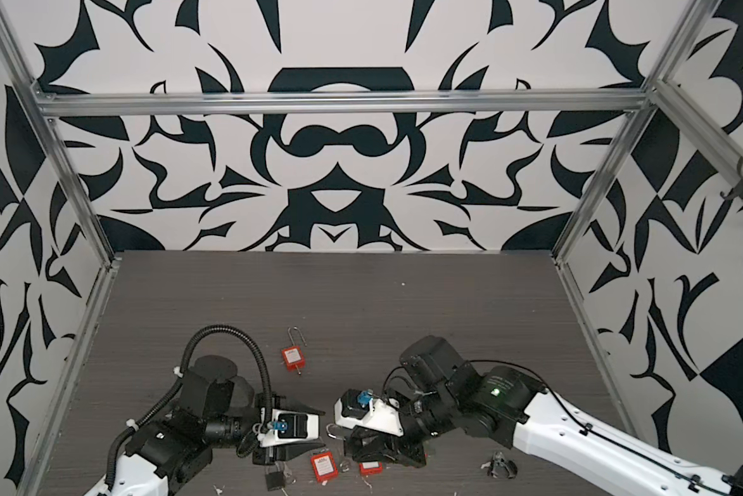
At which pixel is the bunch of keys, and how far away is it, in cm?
(498, 462), 88.5 cm
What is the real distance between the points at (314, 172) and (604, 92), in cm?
61.1
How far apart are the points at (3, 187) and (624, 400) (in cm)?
133.0
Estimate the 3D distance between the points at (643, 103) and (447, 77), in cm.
39.2
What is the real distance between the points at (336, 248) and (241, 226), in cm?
25.5
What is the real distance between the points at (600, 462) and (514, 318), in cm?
70.4
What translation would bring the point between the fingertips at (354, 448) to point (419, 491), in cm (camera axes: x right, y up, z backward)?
12.8, -11.8, -13.4
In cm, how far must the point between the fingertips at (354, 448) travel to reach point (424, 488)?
22.8
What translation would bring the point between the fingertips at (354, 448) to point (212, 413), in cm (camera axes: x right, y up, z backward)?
-19.2, 7.8, 10.7
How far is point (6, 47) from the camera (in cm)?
86.1
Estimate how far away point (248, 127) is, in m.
1.027
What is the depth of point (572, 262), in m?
1.274
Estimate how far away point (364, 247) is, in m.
1.279
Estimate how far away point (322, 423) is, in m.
0.625
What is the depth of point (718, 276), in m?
0.807
